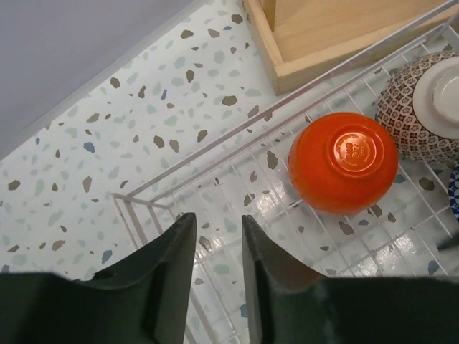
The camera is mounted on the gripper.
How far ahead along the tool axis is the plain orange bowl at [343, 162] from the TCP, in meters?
0.092 meters
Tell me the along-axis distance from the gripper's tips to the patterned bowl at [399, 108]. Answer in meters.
0.146 meters
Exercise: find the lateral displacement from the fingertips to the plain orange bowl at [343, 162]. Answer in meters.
Right 0.106 meters
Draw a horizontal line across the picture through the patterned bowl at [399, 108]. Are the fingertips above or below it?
Below
